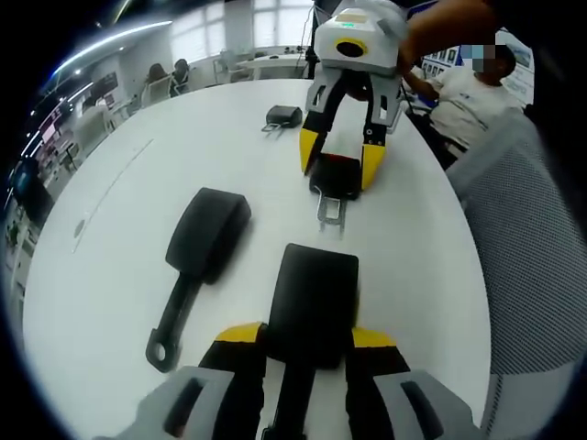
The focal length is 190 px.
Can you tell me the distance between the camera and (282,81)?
502mm

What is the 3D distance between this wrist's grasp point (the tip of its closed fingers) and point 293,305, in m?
0.027

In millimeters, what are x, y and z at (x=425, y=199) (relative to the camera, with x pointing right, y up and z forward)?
(148, 46, 199)

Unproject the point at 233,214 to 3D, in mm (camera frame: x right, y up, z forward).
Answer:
(-54, 18, 147)

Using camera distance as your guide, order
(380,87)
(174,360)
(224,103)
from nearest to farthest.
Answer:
(174,360) → (380,87) → (224,103)

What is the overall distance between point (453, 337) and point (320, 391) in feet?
0.397

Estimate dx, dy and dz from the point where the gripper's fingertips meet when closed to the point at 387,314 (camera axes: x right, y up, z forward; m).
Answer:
(0.061, -0.001, 0.015)

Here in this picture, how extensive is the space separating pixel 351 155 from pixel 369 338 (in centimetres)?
22.2

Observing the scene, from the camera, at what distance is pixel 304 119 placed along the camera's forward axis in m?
0.295

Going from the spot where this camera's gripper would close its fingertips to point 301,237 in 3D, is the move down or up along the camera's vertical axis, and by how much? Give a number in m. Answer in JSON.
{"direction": "up", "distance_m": 0.058}

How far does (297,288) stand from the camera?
10.6 centimetres

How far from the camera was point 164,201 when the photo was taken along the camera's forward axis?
0.186 metres

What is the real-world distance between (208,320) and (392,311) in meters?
0.139

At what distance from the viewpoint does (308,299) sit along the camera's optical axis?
103 millimetres

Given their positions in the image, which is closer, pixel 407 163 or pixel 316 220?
pixel 316 220

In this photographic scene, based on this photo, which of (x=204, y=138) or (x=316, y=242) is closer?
(x=316, y=242)

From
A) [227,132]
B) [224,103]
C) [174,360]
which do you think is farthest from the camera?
[224,103]

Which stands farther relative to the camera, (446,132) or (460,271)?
(446,132)

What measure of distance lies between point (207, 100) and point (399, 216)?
22.47 inches

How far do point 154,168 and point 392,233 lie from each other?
0.335 m

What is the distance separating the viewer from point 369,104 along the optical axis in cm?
16.0

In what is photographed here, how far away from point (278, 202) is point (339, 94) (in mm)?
144

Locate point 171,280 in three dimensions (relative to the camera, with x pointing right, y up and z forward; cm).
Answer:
(-11.2, -3.7, 13.8)

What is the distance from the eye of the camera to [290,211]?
180 millimetres

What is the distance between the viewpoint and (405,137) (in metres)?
0.288

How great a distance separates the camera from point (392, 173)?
0.221m

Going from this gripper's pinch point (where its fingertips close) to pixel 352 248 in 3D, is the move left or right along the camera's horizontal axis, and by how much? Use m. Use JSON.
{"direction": "right", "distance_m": 0.039}
